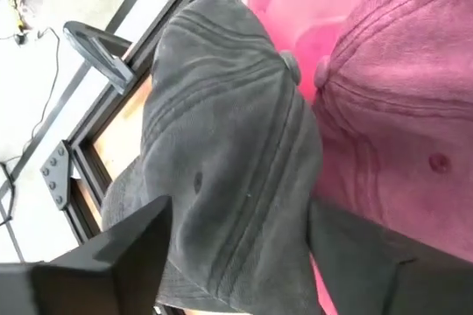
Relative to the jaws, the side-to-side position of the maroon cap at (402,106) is 7cm to the right.
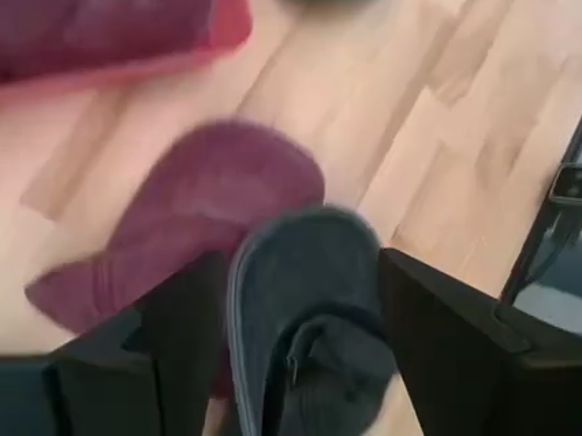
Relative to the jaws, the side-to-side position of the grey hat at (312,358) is 3cm to the right.
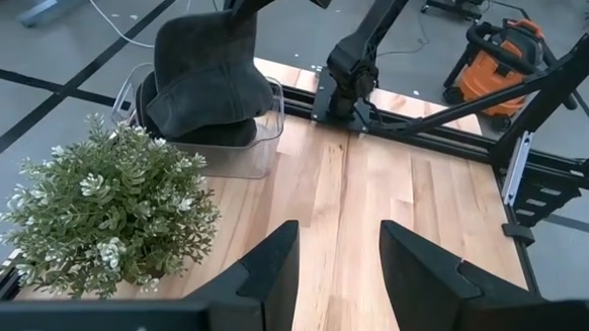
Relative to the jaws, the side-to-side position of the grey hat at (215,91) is 15cm to the left.
